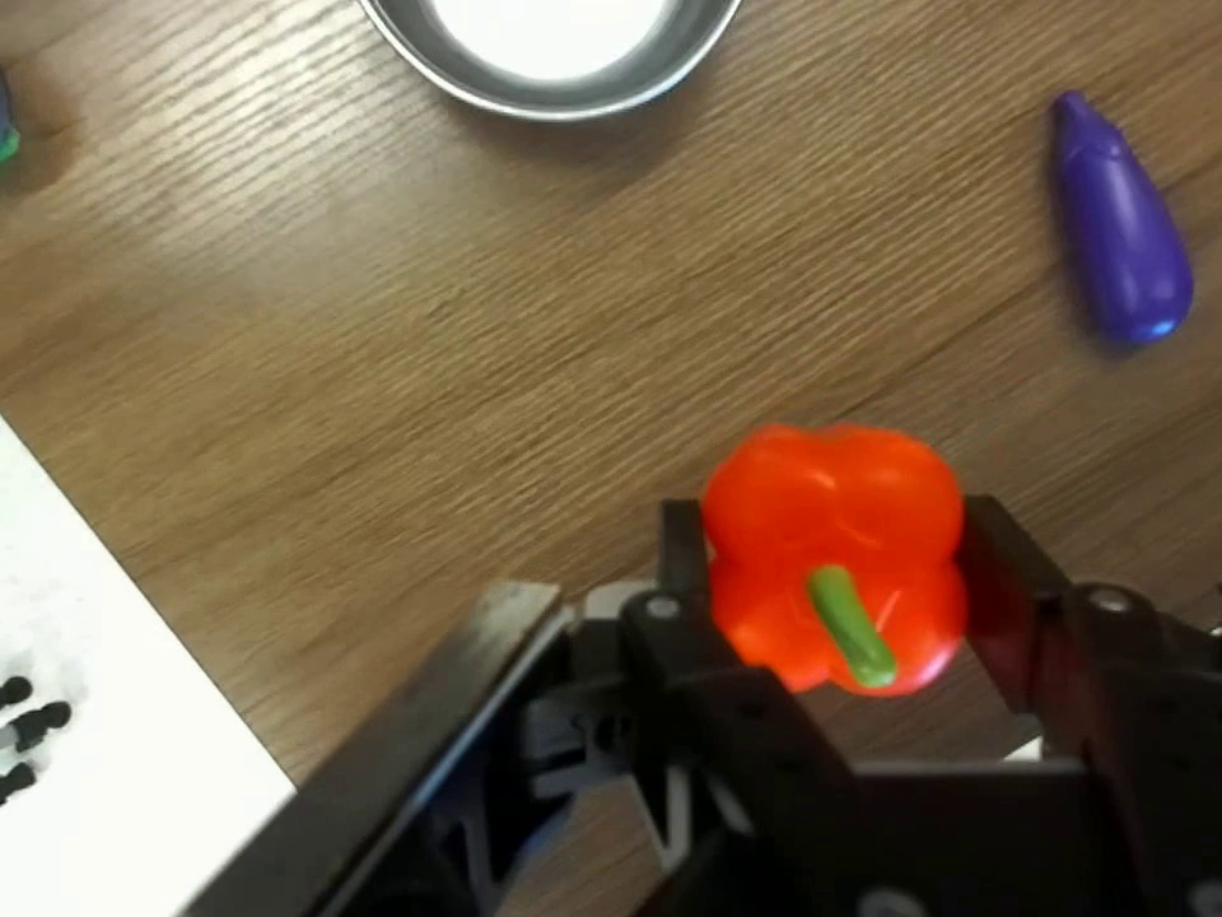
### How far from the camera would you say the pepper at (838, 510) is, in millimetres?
I'd say 155 millimetres.

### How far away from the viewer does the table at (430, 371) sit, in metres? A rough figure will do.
Approximately 0.32 metres.

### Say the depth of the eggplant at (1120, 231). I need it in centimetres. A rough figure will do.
Roughly 31 centimetres from the viewpoint.

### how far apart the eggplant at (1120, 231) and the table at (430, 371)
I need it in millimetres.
It's about 236 millimetres.

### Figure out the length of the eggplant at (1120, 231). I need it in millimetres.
I'd guess 88 millimetres.

